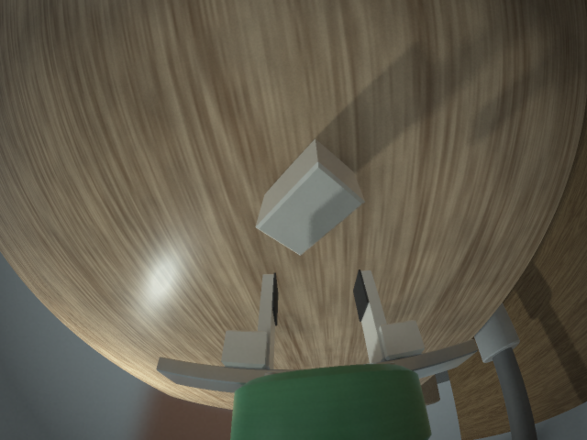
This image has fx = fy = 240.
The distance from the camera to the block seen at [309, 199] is 0.094 m.
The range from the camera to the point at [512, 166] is 0.106 m.
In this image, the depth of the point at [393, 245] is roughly 0.149 m.
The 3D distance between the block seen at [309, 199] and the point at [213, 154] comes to 0.060 m.
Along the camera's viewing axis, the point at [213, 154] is 0.117 m out.
